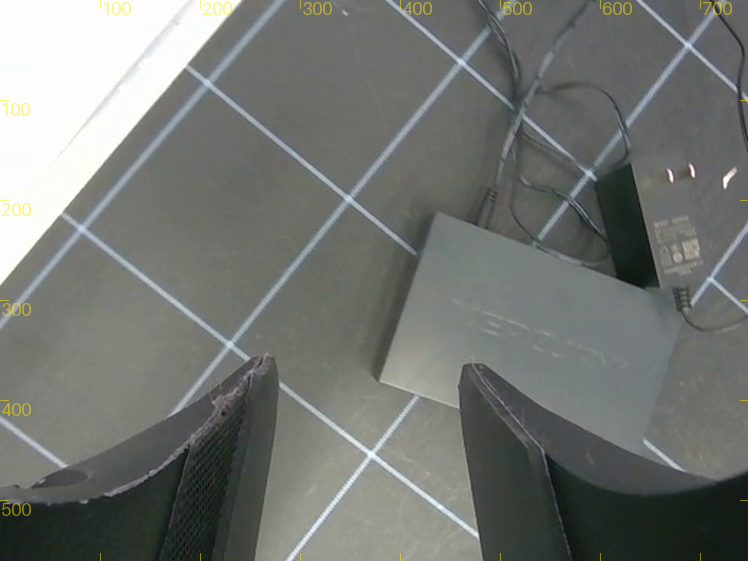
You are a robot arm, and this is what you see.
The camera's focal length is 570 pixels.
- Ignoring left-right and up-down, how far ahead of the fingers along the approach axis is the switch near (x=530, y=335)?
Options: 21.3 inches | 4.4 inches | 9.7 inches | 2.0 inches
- 4.4 inches
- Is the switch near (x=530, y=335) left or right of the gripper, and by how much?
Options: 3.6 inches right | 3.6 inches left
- 3.6 inches right
